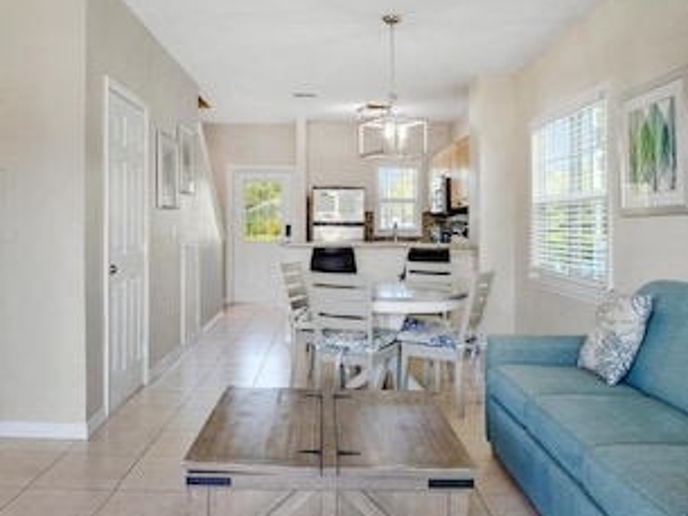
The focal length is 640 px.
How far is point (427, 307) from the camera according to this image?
3978 millimetres

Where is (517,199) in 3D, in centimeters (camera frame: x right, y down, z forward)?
(162, -58, 612)

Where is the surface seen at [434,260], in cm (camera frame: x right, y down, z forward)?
(82, 0, 605)

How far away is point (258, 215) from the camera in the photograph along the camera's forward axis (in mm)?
9140

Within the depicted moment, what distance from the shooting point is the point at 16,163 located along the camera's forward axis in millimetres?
3414

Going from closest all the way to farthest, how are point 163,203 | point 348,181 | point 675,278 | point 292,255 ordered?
point 675,278 → point 163,203 → point 292,255 → point 348,181

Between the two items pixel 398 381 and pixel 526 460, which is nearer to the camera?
pixel 526 460

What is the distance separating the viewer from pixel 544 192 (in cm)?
548

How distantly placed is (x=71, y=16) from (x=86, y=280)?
146cm

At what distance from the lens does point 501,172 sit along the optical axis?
6218mm

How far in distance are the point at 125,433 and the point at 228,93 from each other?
4.32m

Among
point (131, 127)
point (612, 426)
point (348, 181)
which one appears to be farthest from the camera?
point (348, 181)

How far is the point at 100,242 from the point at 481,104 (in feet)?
13.1

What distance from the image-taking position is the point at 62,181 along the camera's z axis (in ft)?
11.2

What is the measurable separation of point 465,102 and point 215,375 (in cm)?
444

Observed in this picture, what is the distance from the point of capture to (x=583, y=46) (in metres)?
4.52

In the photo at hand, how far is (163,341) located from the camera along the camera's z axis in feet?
17.0

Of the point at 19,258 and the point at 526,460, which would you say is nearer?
the point at 526,460

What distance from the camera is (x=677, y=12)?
3.32 m

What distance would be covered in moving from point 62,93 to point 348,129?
6.07m

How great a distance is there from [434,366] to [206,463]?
3233mm

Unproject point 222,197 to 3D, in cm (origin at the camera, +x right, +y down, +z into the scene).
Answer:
(-176, -90, 907)
